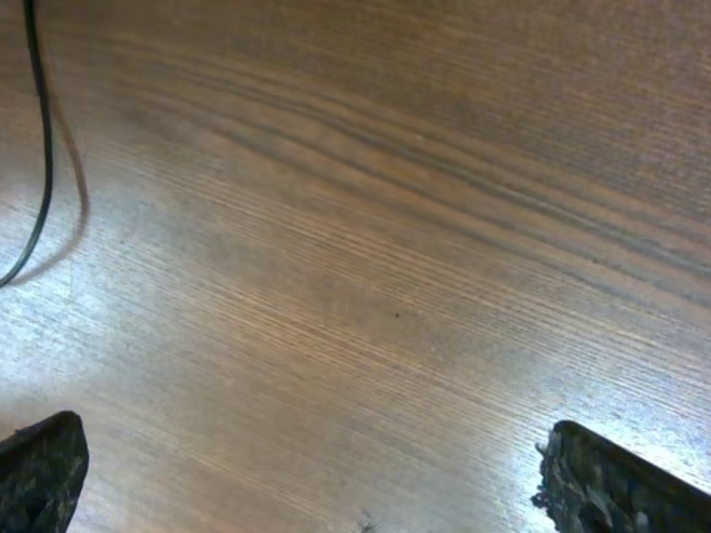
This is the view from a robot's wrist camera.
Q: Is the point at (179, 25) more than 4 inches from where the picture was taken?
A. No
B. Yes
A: B
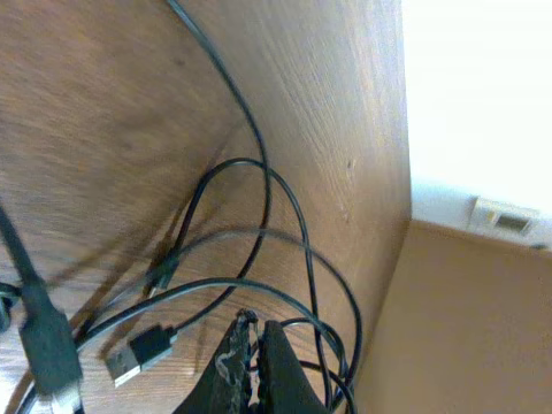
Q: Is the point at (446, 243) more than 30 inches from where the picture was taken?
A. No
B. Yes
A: B
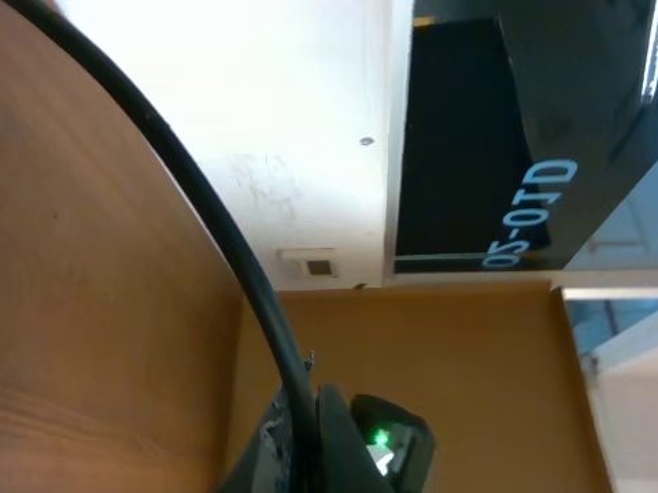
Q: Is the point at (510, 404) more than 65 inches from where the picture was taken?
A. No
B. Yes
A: A
